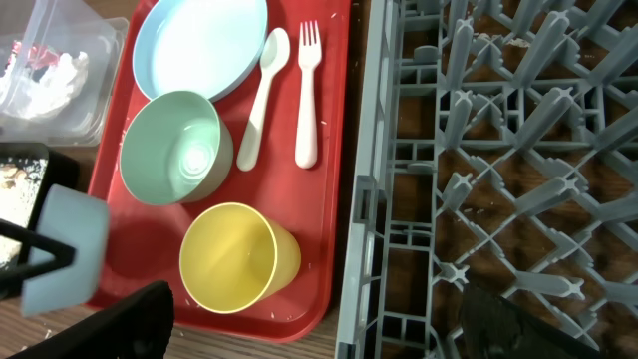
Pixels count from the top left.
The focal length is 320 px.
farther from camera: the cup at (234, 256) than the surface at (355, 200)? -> yes
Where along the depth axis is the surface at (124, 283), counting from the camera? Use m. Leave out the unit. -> 0.346
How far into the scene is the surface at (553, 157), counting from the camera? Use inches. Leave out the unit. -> 9.8
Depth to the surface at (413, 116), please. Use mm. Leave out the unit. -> 296
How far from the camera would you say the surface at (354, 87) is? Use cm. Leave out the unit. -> 32.2
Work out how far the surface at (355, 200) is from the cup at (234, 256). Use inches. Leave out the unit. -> 5.6
